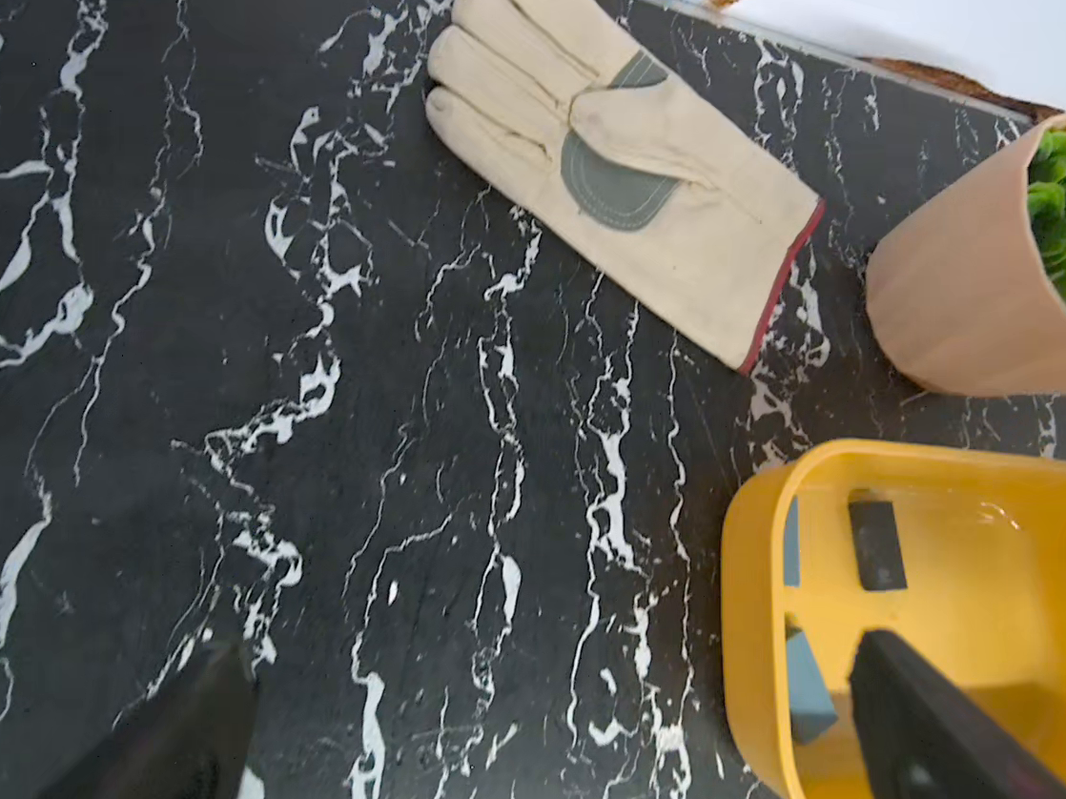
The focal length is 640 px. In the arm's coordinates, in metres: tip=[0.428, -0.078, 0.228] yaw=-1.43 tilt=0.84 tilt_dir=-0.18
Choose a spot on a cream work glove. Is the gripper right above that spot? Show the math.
Cream work glove: at (564, 114)
Going straight down, the gripper lands at: (403, 577)
Gap right in the image: about 0.072 m
Gap up in the image: about 0.229 m
Image right, in the arm's axes = (cos(yaw), sin(yaw)) = (cos(-1.43), sin(-1.43)) = (0.140, -0.990)
Image up, in the arm's axes = (-sin(yaw), cos(yaw)) = (0.990, 0.140)
Move = gap right * image right + gap up * image up = 0.072 * (0.140, -0.990) + 0.229 * (0.990, 0.140) = (0.237, -0.039) m
Target = tip + move = (0.428, -0.078) + (0.237, -0.039) = (0.665, -0.117) m
Distance to move = sqrt(0.237^2 + (-0.039)^2) = 0.240 m
Lined up (within 0.02 m)? 0.240 >= 0.02, so no
